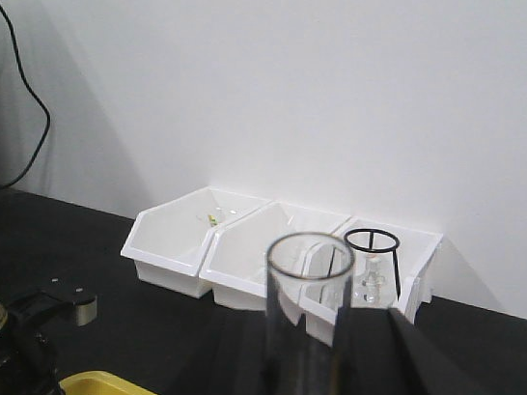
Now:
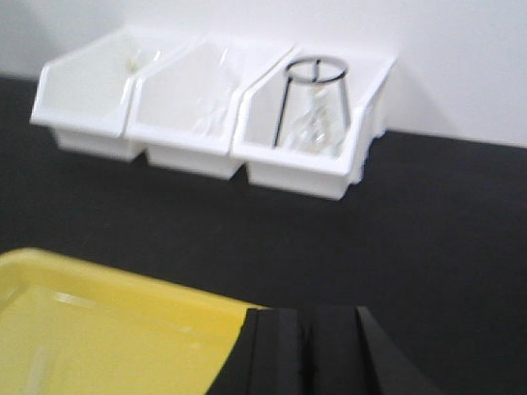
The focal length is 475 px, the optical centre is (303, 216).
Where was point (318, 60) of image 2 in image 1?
[372, 232]
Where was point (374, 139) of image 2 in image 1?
[422, 304]
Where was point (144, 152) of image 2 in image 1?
[210, 291]
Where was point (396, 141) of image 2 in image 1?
[441, 310]
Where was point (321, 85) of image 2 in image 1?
[374, 253]
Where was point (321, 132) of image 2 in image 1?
[373, 293]
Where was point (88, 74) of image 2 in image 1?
[174, 222]
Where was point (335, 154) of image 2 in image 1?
hidden
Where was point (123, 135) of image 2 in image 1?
[196, 277]
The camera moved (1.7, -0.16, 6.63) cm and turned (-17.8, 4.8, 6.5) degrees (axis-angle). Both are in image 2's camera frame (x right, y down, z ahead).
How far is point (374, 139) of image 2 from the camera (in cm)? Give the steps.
Same point in image 1: (422, 304)
Lens distortion: small
Corrected for the turn = (422, 304) rotated by (17.8, -4.8, -6.5) degrees = (380, 144)
Shift in x = 380 − 374 = 6 px, too small to triangulate
Depth ≈ 72.9 cm
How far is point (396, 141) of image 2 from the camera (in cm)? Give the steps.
Same point in image 1: (441, 310)
Lens distortion: small
Corrected for the turn = (441, 310) rotated by (17.8, -4.8, -6.5) degrees = (399, 147)
Shift in y = 147 − 141 = 6 px, too small to triangulate
Depth ≈ 72.4 cm
